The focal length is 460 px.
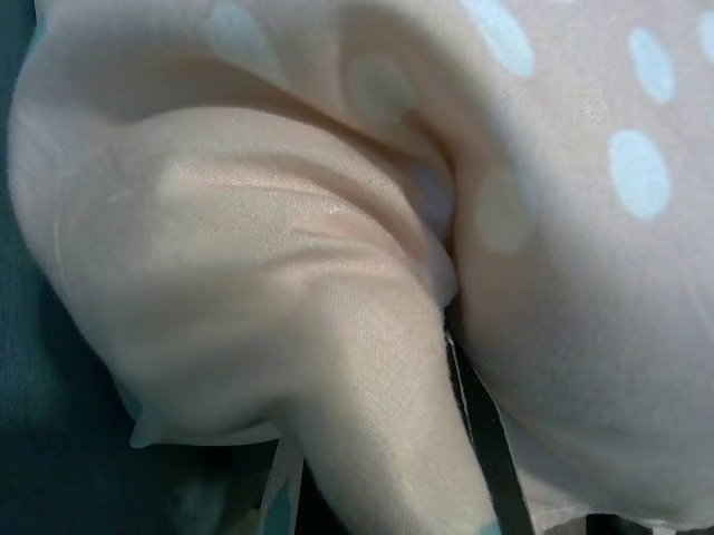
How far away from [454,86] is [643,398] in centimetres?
5.1

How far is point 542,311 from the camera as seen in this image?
0.06 metres

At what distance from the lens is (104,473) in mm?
141

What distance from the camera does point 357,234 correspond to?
66 millimetres

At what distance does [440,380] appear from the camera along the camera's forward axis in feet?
0.20

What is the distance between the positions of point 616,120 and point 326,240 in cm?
4.3

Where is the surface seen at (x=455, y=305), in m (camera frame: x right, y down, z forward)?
(0.016, 0.007, 0.075)

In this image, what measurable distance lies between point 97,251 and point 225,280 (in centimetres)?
2.2

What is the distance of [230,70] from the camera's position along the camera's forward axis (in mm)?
66

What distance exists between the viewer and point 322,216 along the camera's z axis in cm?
6.5

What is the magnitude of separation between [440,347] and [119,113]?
62mm

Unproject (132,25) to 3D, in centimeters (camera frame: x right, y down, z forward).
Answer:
(-3.2, -3.4, 6.4)

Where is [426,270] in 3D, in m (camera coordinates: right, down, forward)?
(0.010, 0.001, 0.069)

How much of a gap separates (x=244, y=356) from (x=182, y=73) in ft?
0.14

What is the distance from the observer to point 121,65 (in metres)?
0.07

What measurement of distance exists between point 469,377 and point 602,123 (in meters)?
0.04

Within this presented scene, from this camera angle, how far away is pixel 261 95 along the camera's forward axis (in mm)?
68

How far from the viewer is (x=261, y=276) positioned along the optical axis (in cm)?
6.1
